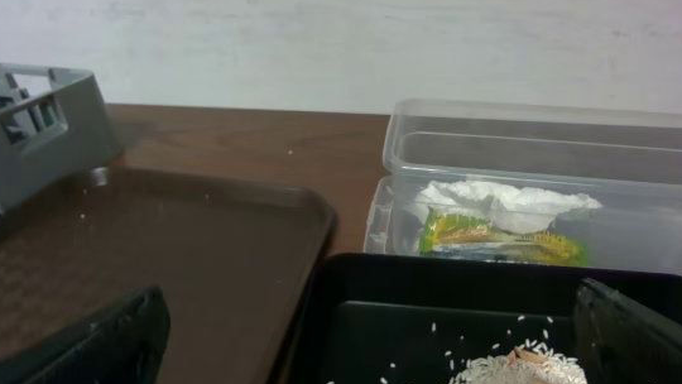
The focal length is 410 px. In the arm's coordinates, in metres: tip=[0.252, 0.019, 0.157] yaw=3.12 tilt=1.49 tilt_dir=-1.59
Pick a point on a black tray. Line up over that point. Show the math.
Black tray: at (380, 297)
Going straight down, the gripper lands: below the picture
Offset right in the picture ≈ 0.011 m
Offset up in the picture ≈ 0.155 m
Picture right, in the arm's axes = (cos(yaw), sin(yaw)) = (cos(3.12), sin(3.12)) = (-1.000, 0.022)
Picture up, in the arm's axes = (-sin(yaw), cos(yaw)) = (-0.022, -1.000)
Move = offset right × picture right + offset up × picture up = 0.011 × (-1.000, 0.022) + 0.155 × (-0.022, -1.000) = (-0.014, -0.155) m
Goal = tip + move = (0.252, 0.019) + (-0.014, -0.155) = (0.238, -0.136) m
Length of the move = √((-0.014)² + (-0.155)²) = 0.156 m
Lined up before the move (within 0.02 m)? 0.156 ≥ 0.02, so no
